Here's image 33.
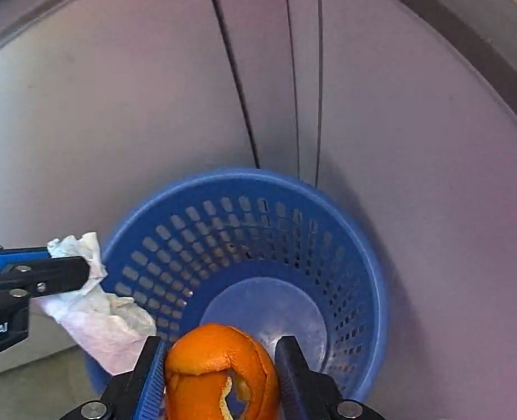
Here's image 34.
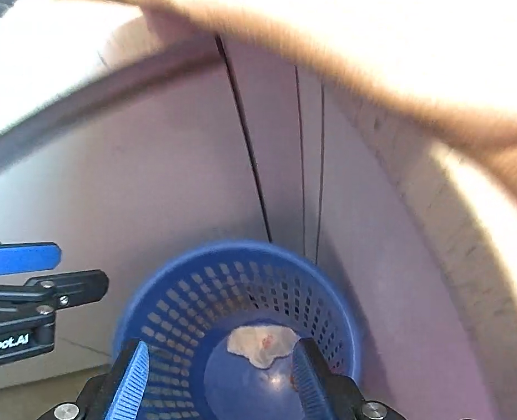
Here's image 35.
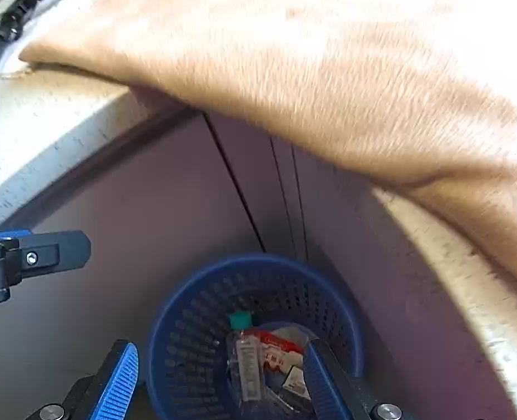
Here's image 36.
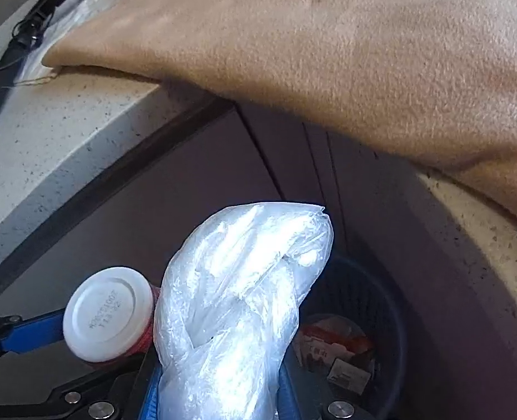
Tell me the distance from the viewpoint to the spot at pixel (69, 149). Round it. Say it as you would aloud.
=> eight inches
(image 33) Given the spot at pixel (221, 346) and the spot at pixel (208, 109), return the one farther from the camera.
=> the spot at pixel (208, 109)
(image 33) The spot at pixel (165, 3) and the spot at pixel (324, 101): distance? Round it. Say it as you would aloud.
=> five inches
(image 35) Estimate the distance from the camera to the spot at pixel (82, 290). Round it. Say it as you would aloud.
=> fourteen inches
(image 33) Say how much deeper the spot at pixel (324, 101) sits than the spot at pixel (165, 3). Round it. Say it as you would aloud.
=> three inches
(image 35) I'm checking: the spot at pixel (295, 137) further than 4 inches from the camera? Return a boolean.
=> true
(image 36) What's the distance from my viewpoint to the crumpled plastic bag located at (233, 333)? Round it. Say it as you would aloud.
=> four inches
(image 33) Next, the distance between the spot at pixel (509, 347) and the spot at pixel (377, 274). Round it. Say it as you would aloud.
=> five inches
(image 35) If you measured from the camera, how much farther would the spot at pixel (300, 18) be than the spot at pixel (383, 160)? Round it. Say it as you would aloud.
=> two inches
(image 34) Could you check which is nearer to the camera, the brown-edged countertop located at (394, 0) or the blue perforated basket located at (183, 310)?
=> the brown-edged countertop
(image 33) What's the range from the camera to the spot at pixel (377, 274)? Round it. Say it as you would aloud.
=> ten inches
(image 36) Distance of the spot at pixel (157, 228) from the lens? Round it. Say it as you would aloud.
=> thirteen inches
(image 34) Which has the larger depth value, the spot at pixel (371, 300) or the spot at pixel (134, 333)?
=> the spot at pixel (134, 333)
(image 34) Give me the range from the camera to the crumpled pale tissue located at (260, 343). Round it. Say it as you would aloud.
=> twenty-one inches
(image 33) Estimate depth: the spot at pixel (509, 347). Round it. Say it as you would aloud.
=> five inches
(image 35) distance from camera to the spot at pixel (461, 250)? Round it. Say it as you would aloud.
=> five inches
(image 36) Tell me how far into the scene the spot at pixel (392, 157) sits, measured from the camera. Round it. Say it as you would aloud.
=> six inches
